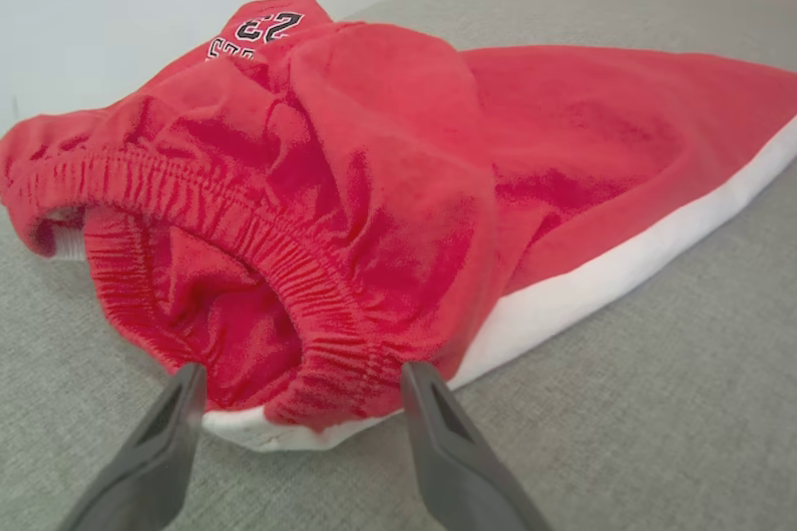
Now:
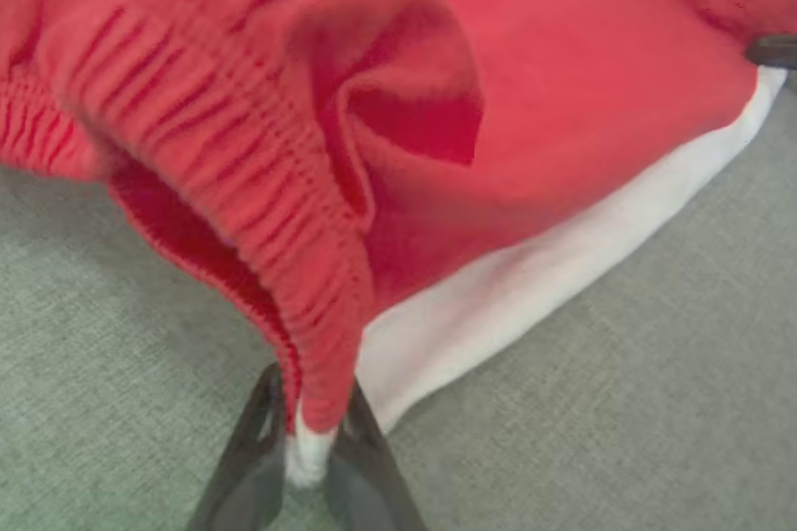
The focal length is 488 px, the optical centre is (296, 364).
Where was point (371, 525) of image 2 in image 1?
moved
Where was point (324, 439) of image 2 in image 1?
moved
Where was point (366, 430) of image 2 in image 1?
on the gripper
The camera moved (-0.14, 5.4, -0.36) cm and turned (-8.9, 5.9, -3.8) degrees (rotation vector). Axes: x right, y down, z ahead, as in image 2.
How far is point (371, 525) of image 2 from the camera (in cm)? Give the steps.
Same point in image 1: it moved, so can't triangulate
Depth ≈ 7.0 cm
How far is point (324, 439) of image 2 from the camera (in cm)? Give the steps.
Same point in image 1: it moved, so can't triangulate
Depth ≈ 8.5 cm
